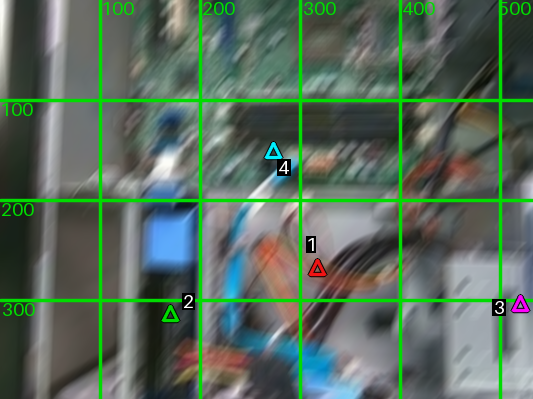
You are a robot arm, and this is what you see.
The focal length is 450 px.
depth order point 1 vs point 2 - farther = point 1
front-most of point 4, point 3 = point 3
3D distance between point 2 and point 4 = 7.1 in
